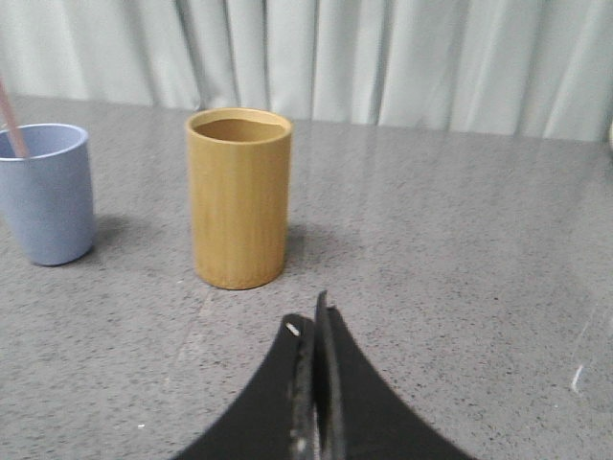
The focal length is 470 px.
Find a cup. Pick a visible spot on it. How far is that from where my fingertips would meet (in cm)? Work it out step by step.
Where the fingertips would meet: at (315, 348), depth: about 11.7 cm
Cup: at (237, 146), depth: about 32.8 cm
Forward = object depth - fingertip depth = 32.8 - 11.7 = 21.1 cm
Right of the fingertips: about -4.9 cm
Down from the fingertips: about -8.2 cm
Straight-line distance = sqrt(forward^2 + right^2 + down^2) = sqrt(21.1^2 + (-4.9)^2 + (-8.2)^2) = 23.2 cm
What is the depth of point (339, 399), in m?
0.076
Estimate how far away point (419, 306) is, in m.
0.385
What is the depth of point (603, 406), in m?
0.306
